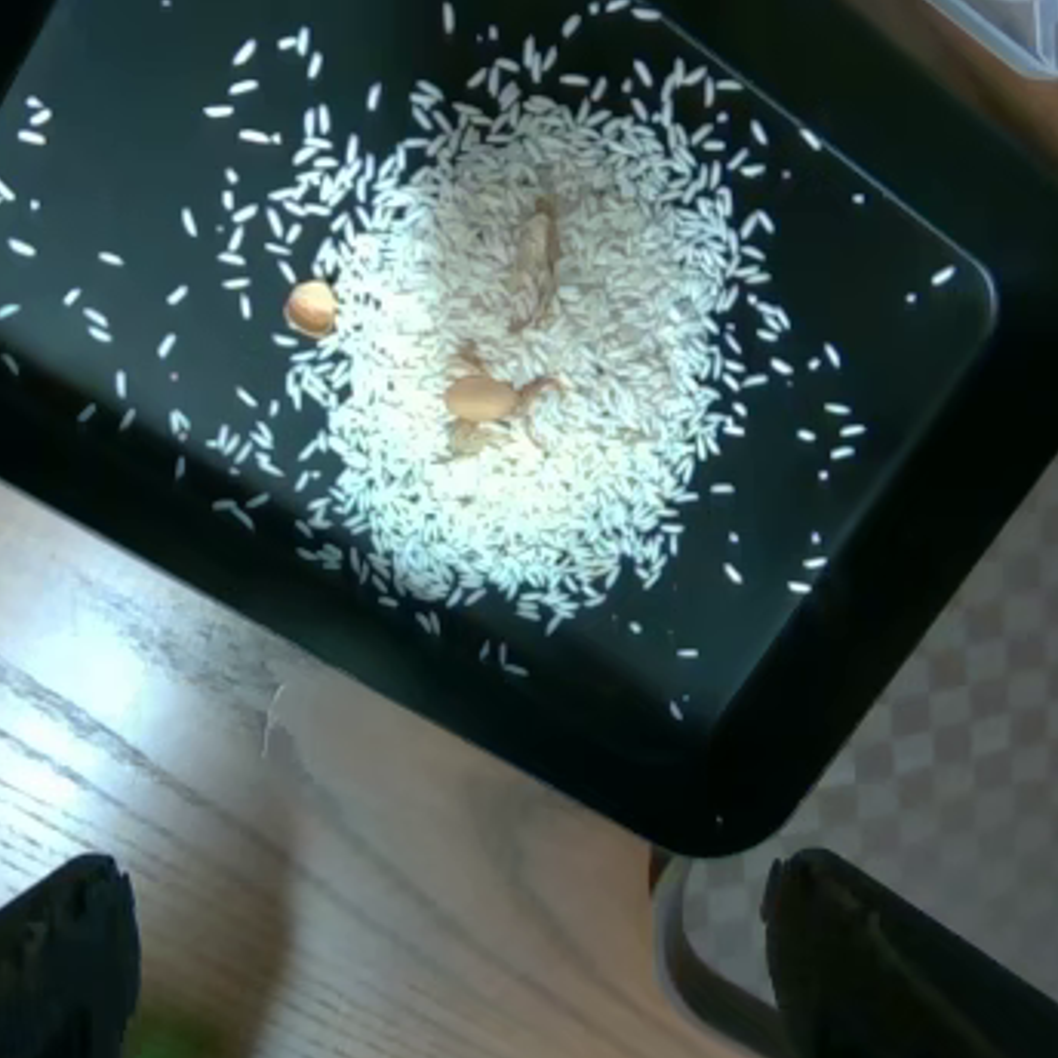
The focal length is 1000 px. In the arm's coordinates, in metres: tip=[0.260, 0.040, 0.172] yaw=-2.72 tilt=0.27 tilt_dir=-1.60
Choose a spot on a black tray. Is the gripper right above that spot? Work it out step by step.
Black tray: pixel (985, 352)
Spot straight below the gripper: (359, 533)
Offset right in the picture ≈ 0.174 m
Offset up in the picture ≈ 0.051 m
Picture right, in the arm's axes = (cos(yaw), sin(yaw)) = (cos(-2.72), sin(-2.72)) = (-0.912, -0.409)
Picture up, in the arm's axes = (-sin(yaw), cos(yaw)) = (0.409, -0.912)
Move = offset right × picture right + offset up × picture up = 0.174 × (-0.912, -0.409) + 0.051 × (0.409, -0.912) = (-0.138, -0.118) m
Target = tip + move = (0.260, 0.040) + (-0.138, -0.118) = (0.122, -0.078) m
Length of the move = √((-0.138)² + (-0.118)²) = 0.182 m
Lined up (within 0.02 m)? 0.182 ≥ 0.02, so no
